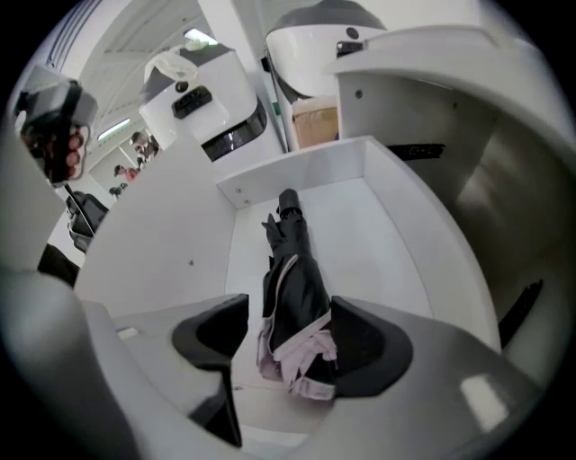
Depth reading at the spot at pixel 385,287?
15.5 cm

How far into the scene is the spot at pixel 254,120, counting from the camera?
52.1 cm

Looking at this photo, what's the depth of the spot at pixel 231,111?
44.6 cm

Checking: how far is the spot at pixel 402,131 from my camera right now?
20.5 cm

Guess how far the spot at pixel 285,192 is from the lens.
25.5 cm

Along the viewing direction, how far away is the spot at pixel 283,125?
65.2 cm

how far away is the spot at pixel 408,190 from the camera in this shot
13.7 cm

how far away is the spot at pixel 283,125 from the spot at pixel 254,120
20.1 cm

